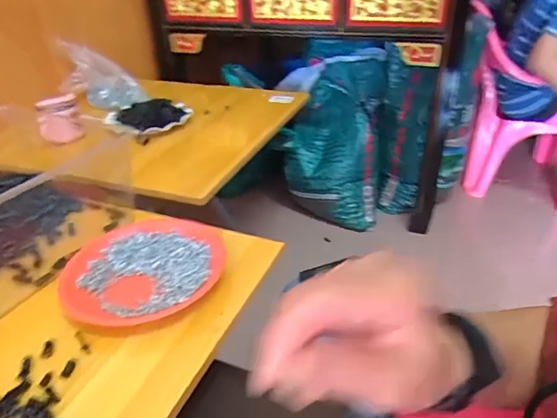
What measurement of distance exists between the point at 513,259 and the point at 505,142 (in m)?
0.442

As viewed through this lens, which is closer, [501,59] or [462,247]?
[501,59]

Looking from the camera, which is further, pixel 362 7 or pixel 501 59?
pixel 501 59

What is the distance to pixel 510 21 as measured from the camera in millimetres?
1940

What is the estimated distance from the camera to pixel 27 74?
134.2cm

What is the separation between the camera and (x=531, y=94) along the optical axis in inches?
53.69

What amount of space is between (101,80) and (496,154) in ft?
4.469

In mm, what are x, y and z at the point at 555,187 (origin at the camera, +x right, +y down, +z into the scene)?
(1087, -86, 1590)

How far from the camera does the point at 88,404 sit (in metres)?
0.400

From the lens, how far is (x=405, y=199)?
5.051ft

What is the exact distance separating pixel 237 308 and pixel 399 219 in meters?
1.124

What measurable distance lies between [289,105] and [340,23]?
0.261 metres

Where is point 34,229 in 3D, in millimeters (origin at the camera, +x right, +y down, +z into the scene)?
(-362, 31, 633)

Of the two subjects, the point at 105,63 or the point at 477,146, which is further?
the point at 477,146

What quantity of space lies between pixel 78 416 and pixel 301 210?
3.913 ft

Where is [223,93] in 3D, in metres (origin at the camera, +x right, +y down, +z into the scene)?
(-0.167, -0.350, 1.271)

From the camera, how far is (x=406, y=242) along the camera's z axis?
4.759 ft

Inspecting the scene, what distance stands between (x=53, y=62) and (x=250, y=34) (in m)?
0.607

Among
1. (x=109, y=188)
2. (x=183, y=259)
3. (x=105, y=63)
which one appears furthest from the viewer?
(x=105, y=63)

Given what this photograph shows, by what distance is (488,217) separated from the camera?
5.117 feet

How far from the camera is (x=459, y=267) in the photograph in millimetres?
1505

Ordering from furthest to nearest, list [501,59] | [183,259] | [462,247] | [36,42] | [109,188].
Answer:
1. [462,247]
2. [501,59]
3. [36,42]
4. [109,188]
5. [183,259]

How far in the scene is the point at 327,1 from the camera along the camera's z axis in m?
1.125
